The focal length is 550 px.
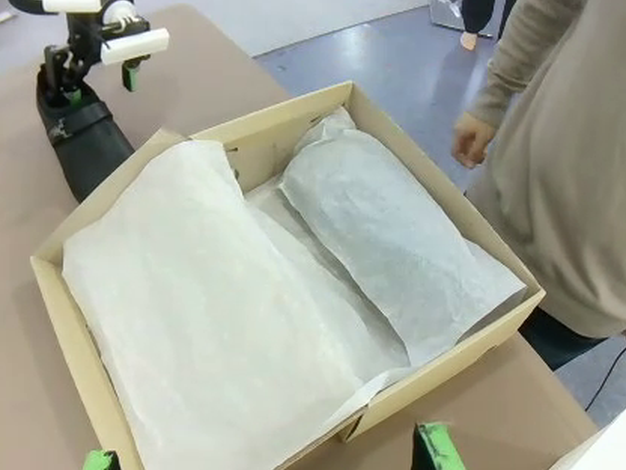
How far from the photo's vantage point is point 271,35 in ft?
8.14

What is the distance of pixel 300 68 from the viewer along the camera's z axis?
2.38 meters

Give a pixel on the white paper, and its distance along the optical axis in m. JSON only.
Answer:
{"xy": [197, 332], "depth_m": 0.478}

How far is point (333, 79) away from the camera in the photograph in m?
2.35

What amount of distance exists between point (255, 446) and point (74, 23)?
0.49 meters

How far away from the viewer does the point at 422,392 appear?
51.2 cm

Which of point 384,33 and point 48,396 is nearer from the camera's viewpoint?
point 48,396

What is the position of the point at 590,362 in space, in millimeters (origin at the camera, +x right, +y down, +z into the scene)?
(862, 377, 1508)

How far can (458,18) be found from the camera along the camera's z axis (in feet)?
8.99

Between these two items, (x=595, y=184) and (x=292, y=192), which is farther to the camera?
(x=292, y=192)

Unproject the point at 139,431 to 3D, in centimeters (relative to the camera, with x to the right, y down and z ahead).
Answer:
(-16.5, 18.8, 48.2)

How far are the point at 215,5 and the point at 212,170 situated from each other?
2399 millimetres

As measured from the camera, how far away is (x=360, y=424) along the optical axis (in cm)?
45.4

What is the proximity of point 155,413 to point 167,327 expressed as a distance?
83 millimetres

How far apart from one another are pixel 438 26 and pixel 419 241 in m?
2.52

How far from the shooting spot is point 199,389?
463mm

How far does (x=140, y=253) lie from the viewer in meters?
0.52

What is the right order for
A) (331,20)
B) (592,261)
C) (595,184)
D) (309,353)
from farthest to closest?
(331,20) > (592,261) > (595,184) > (309,353)
